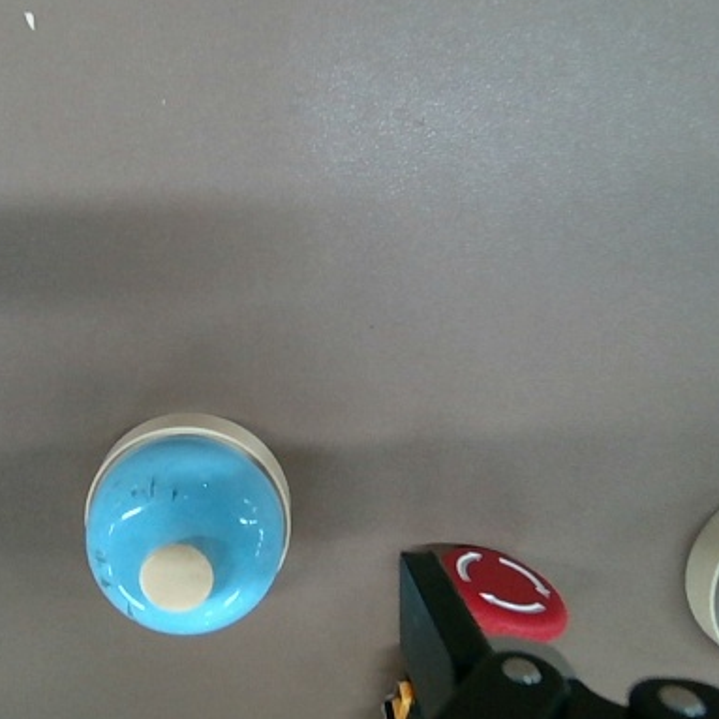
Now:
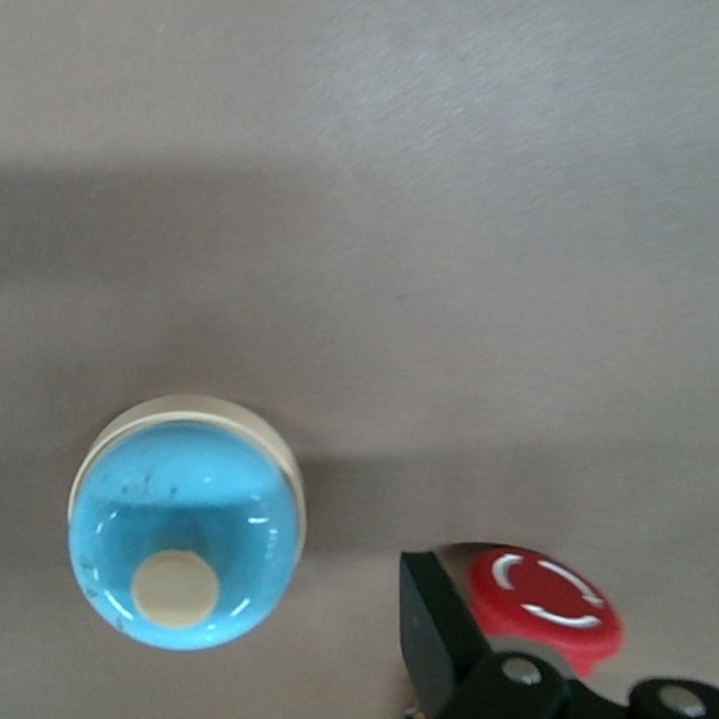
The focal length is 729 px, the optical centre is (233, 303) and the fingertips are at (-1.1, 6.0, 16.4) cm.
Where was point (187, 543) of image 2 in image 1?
[188, 540]
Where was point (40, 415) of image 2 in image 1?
[60, 430]
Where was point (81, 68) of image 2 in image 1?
[96, 134]
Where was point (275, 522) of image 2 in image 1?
[263, 524]
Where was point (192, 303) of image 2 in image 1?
[192, 333]
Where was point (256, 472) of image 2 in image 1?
[247, 479]
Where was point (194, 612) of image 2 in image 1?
[193, 601]
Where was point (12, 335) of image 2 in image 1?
[35, 361]
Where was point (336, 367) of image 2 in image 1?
[317, 387]
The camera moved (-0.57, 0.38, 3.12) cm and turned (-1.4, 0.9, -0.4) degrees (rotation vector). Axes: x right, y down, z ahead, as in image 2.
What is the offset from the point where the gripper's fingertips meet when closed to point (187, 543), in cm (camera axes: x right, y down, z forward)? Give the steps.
Match in image 1: (188, 540)
Lens distortion: small
With the camera's turn undone = (188, 540) rotated by (1.4, -0.9, 0.4) degrees = (175, 520)
Shift in y = 520 - 543 = -23 px
Pixels from centre = 520 - 303 = 217 px
Depth = (focal length * move down - pixels from centre * move ahead) / shift = (729 * 0.38 - 217 * 3.12) / (-23) = (277.02 - 677.04) / (-23) = -400.02 / (-23) = 17.4 cm
Right of the camera = (x - centre x) * depth / focal length = (187 - 233) * 17.4 / 729 = -1.1 cm
Down from the camera = (y - centre y) * depth / focal length = (543 - 303) * 17.4 / 729 = 5.7 cm
From the fingertips = (right, down, depth) - fingertips = (-1.1, 5.7, 17.4) - (-1.1, 6.0, 16.4) = (0.0, -0.3, 1.0) cm
Is that point where the fingertips would close? maybe
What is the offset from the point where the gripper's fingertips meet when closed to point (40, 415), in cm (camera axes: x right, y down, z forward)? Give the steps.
Match in image 1: (60, 430)
Lens distortion: small
With the camera's turn undone = (60, 430) rotated by (1.4, -0.9, 0.4) degrees = (48, 411)
Shift in x = 48 - 40 = 8 px, too small to triangulate
Depth by eye: about 20.3 cm
Right of the camera = (x - centre x) * depth / focal length = (40 - 233) * 20.3 / 729 = -5.4 cm
Down from the camera = (y - centre y) * depth / focal length = (415 - 303) * 20.3 / 729 = 3.1 cm
From the fingertips = (right, down, depth) - fingertips = (-5.4, 3.1, 20.3) - (-1.1, 6.0, 16.4) = (-4.3, -2.9, 3.9) cm
Is that point where the fingertips would close? no
